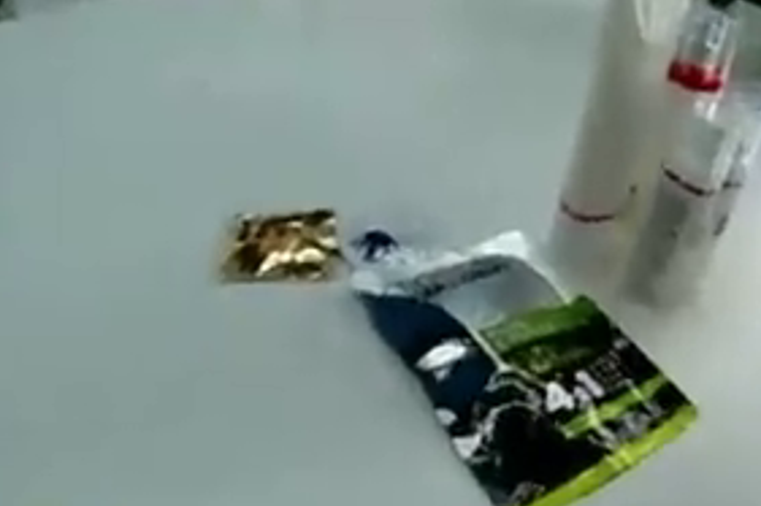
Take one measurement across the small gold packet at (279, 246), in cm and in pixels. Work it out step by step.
Physical size ≈ 6.8 cm
Edge pixels: (228, 246), (342, 246)
Size in the image = 342 - 228 = 114 px
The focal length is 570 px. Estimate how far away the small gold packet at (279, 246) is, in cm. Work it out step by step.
Depth = focal length × physical size / size in the image = 570 × 6.8 / 114 = 34.0 cm
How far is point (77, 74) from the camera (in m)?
0.527
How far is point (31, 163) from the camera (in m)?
0.383
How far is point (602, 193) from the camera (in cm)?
31.6
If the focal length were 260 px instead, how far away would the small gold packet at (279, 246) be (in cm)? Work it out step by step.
Depth = focal length × physical size / size in the image = 260 × 6.8 / 114 = 15.5 cm
